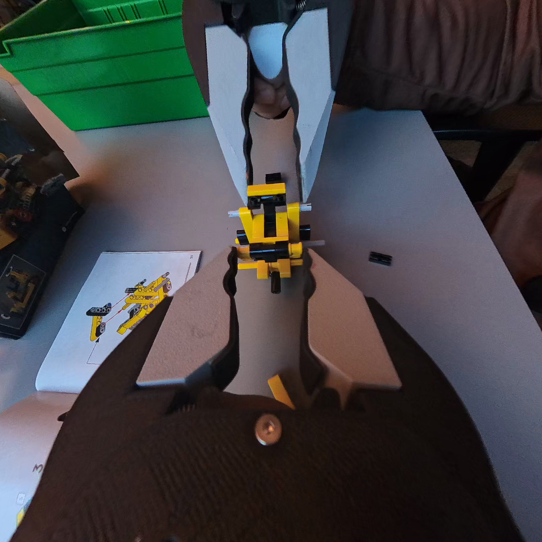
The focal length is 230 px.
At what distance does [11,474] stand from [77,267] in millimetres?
156

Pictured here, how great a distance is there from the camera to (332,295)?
9.4 cm

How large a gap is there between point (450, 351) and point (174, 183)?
296 mm

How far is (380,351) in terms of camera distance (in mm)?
72

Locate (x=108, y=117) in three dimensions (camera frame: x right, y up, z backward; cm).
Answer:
(-22.9, 21.6, -32.1)

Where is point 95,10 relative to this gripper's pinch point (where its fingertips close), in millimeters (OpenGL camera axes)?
(-278, 398, -208)

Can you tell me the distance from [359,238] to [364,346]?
14.4 centimetres

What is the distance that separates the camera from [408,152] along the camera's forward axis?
24.0 centimetres

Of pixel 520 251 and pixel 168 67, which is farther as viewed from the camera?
pixel 168 67

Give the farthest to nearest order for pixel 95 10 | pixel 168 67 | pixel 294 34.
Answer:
pixel 95 10, pixel 168 67, pixel 294 34

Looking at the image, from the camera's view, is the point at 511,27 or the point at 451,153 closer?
the point at 511,27

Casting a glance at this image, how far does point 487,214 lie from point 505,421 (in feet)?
0.815

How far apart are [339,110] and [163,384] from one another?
34.7 cm

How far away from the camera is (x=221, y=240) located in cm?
21.4

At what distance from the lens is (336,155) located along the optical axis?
25.1 centimetres

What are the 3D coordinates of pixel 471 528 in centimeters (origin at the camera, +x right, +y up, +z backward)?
(3.3, -4.3, -3.8)

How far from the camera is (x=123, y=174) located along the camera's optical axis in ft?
0.914

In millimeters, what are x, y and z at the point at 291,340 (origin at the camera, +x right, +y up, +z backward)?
(15, -50, -165)

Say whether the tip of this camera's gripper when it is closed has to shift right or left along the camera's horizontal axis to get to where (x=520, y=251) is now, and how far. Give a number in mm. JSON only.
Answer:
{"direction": "right", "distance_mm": 233}

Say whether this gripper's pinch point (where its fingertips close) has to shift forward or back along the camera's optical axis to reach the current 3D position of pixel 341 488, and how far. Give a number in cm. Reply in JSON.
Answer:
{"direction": "back", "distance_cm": 11.0}

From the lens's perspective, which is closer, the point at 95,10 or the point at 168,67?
the point at 168,67

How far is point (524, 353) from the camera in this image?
0.144m

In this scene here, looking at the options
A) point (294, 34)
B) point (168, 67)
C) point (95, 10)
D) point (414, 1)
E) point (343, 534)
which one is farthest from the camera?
point (95, 10)

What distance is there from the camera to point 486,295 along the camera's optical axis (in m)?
0.163

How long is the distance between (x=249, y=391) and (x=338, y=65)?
20.7 cm

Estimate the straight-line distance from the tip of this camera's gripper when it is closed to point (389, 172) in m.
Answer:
0.167

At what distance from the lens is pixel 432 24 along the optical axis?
0.213 metres
